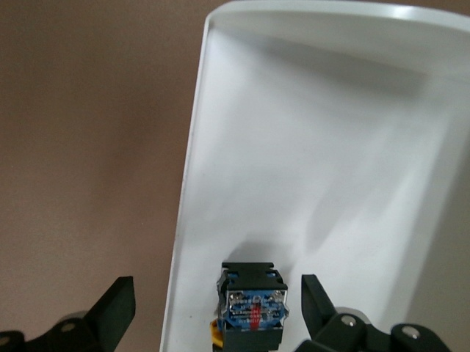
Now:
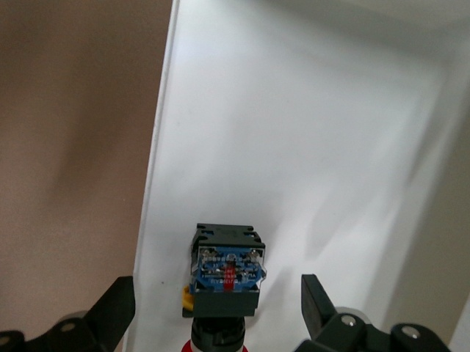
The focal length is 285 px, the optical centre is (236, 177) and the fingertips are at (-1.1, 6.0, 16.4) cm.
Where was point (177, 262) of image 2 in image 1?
[204, 297]
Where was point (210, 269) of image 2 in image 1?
[238, 310]
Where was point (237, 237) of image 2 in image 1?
[260, 277]
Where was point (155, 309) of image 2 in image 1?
[184, 341]
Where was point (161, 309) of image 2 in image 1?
[190, 341]
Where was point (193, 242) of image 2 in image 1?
[220, 283]
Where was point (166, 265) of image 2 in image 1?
[193, 299]
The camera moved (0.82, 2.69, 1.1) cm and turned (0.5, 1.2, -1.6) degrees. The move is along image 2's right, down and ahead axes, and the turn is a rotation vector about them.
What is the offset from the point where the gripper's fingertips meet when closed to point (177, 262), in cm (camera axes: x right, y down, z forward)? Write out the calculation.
In image 1: (204, 297)
Lens distortion: small
With the camera's turn undone = (204, 297) rotated by (-0.5, -1.2, 1.6) degrees = (194, 299)
Disparity in y = 299 − 262 = 37 px
Pixels from centre = 299 − 177 = 122 px
Depth = (focal length × move down − pixels from centre × move ahead) ÷ disparity = (285 × 2.69 − 122 × 1.1) ÷ 37 = (766.65 − 134.2) ÷ 37 = 632.45 ÷ 37 = 17.1 cm
Right of the camera = (x − centre x) × depth ÷ focal length = (177 − 236) × 17.1 ÷ 285 = -3.5 cm
Down from the camera = (y − centre y) × depth ÷ focal length = (262 − 177) × 17.1 ÷ 285 = 5.1 cm
From the fingertips = (right, down, depth) − fingertips = (-3.5, 5.1, 17.1) − (-1.1, 6.0, 16.4) = (-2.4, -0.9, 0.7) cm
Between the fingers? maybe
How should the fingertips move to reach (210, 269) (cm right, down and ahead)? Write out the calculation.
In image 1: (238, 310)
Lens distortion: small
With the camera's turn undone = (238, 310) rotated by (-0.5, -1.2, 1.6) degrees = (228, 313)
Disparity in y = 313 − 269 = 44 px
Pixels from centre = 313 − 177 = 136 px
Depth = (focal length × move down − pixels from centre × move ahead) ÷ disparity = (285 × 2.69 − 136 × 1.1) ÷ 44 = (766.65 − 149.6) ÷ 44 = 617.05 ÷ 44 = 14.0 cm
Right of the camera = (x − centre x) × depth ÷ focal length = (210 − 236) × 14.0 ÷ 285 = -1.3 cm
Down from the camera = (y − centre y) × depth ÷ focal length = (269 − 177) × 14.0 ÷ 285 = 4.5 cm
From the fingertips = (right, down, depth) − fingertips = (-1.3, 4.5, 14.0) − (-1.1, 6.0, 16.4) = (-0.2, -1.5, -2.4) cm
Between the fingers? maybe
